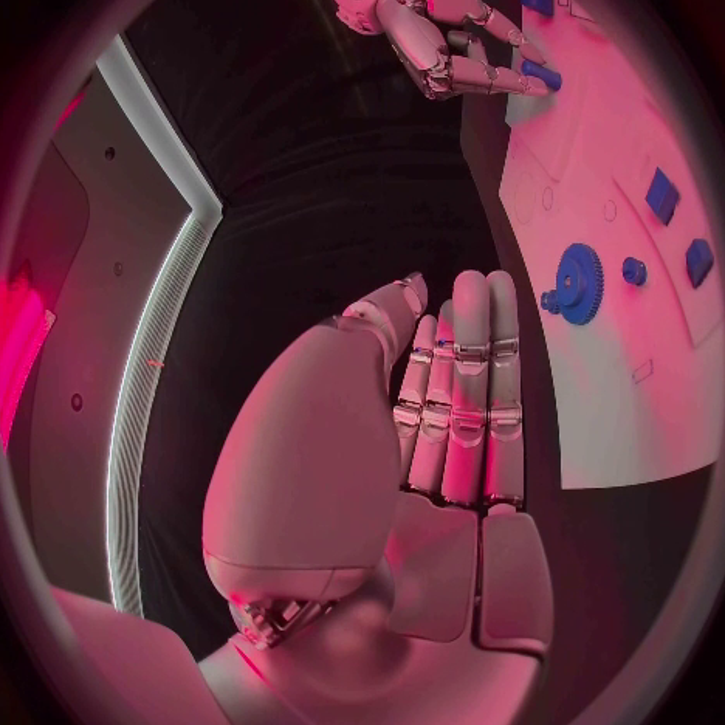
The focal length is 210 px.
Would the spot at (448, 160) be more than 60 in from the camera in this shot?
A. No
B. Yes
A
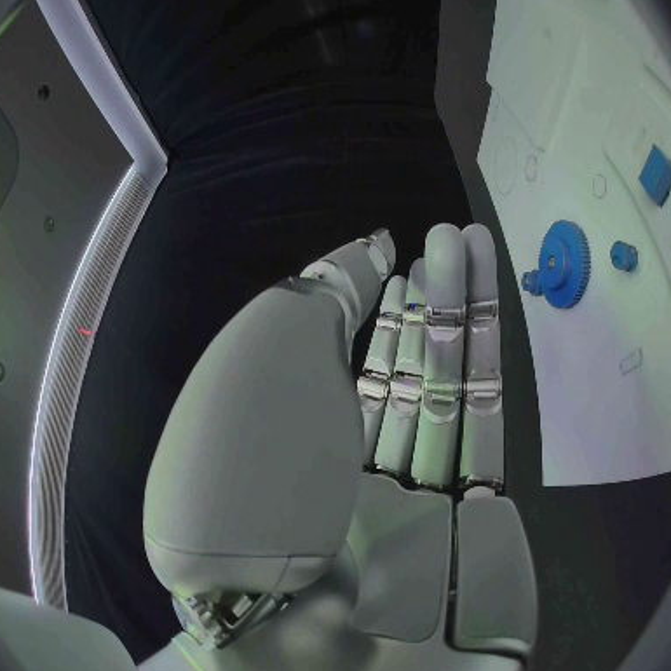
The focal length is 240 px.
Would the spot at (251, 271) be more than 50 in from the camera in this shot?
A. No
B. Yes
A
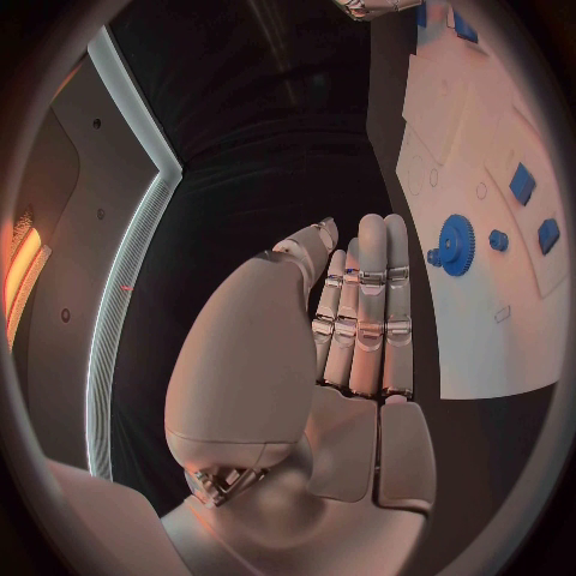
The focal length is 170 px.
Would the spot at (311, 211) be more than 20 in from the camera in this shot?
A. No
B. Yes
B
